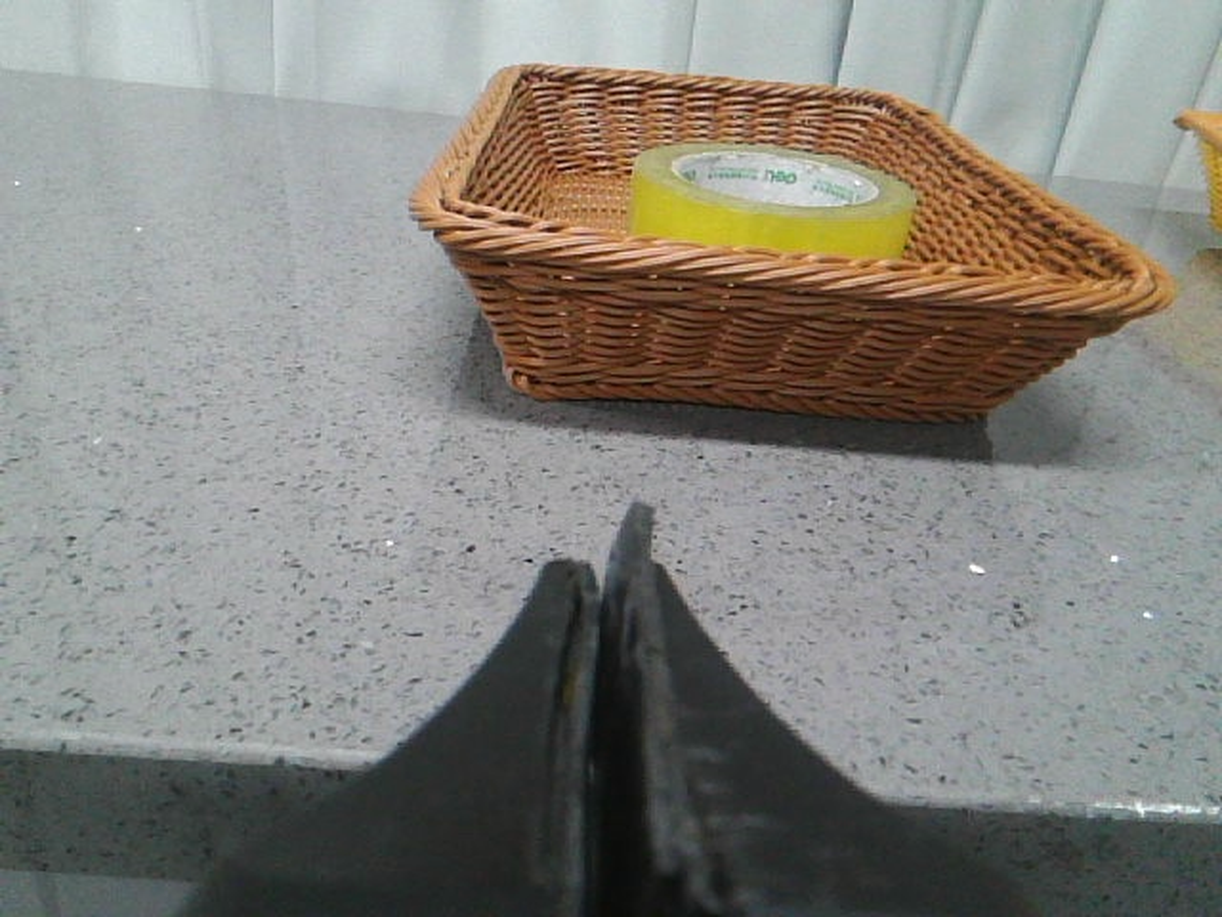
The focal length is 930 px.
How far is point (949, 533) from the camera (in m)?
0.271
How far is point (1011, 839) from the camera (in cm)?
19.0
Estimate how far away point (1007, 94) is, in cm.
73.9
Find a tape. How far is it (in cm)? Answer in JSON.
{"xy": [707, 201], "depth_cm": 32.7}
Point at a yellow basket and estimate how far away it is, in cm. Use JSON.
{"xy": [1194, 125], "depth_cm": 58.5}
